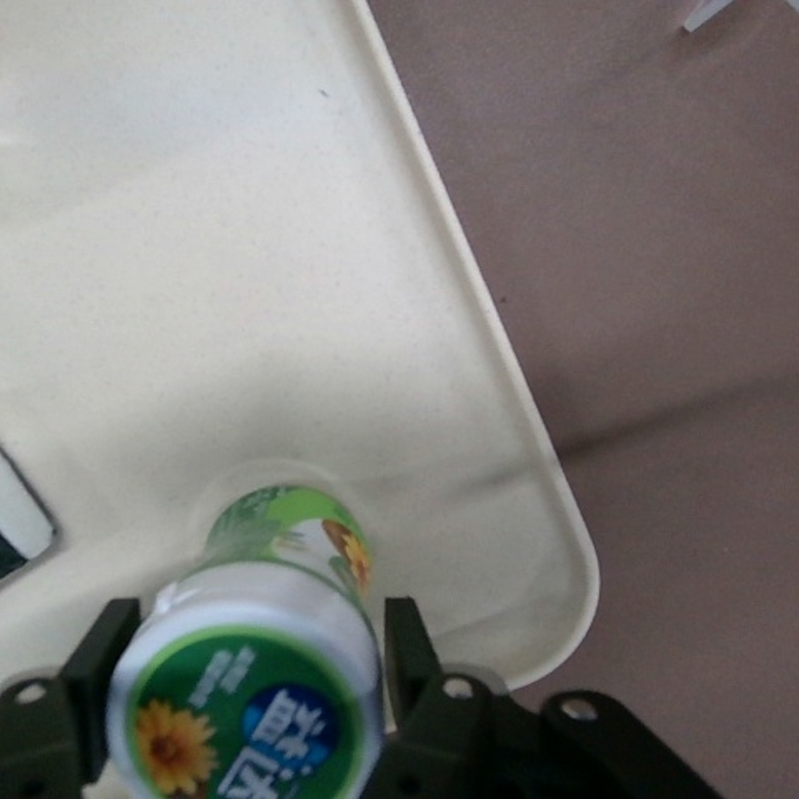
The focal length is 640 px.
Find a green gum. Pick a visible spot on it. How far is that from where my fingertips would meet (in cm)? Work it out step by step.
Where the fingertips would meet: at (266, 621), depth: about 15.5 cm
Green gum: at (267, 643), depth: about 11.8 cm
Ahead = object depth - fingertip depth = 11.8 - 15.5 = -3.7 cm
Right of the fingertips: about 0.2 cm
Down from the fingertips: about -0.8 cm
Total distance = sqrt(ahead^2 + right^2 + down^2) = sqrt((-3.7)^2 + 0.2^2 + (-0.8)^2) = 3.8 cm
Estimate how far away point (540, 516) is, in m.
0.19
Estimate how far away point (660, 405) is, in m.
0.19
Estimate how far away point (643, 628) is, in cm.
19.9
